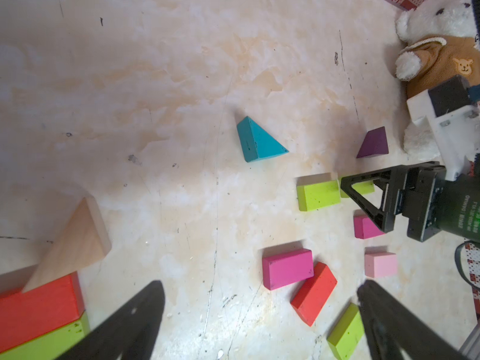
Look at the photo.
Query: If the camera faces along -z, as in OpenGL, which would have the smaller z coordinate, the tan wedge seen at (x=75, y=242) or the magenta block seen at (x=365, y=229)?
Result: the magenta block
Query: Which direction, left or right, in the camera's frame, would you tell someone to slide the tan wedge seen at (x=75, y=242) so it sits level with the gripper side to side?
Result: right
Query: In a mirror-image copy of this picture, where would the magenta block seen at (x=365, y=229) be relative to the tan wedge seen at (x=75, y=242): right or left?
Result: left
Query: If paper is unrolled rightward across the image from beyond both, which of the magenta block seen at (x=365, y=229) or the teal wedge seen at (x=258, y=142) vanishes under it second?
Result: the magenta block
